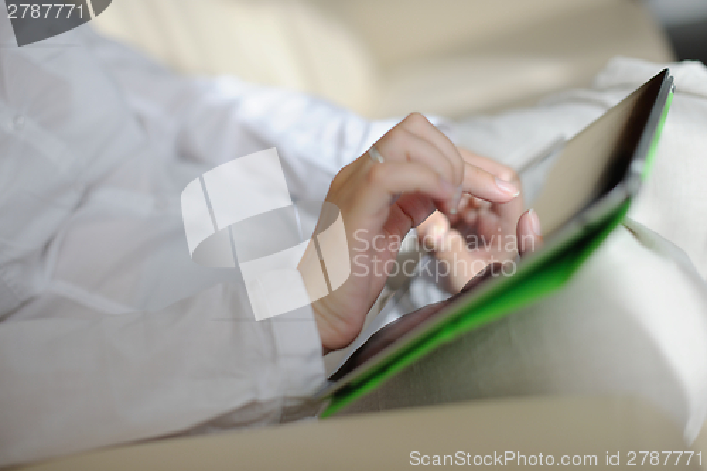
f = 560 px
Give me the depth of point (400, 400). Reply in plain English.
Answer:
33.6 centimetres.
From where the camera is, is the green tablet case at (499, 296) the more distant one compared to point (422, 152)?
Answer:
no
Can you tell how far point (580, 323) is from the camera? Reply in plain English.
Answer:
31.0 centimetres or so.
how far away is point (540, 389) from the camera in this shot
Reply in plain English.
Answer:
30.9 centimetres.
